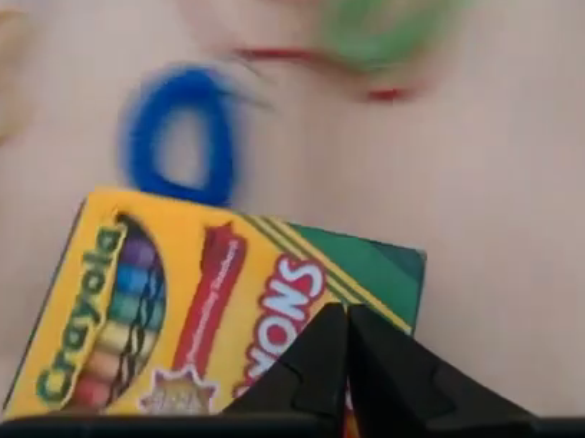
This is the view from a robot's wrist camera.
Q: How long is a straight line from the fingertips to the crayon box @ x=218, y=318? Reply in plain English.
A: About 3.2 cm straight-line.
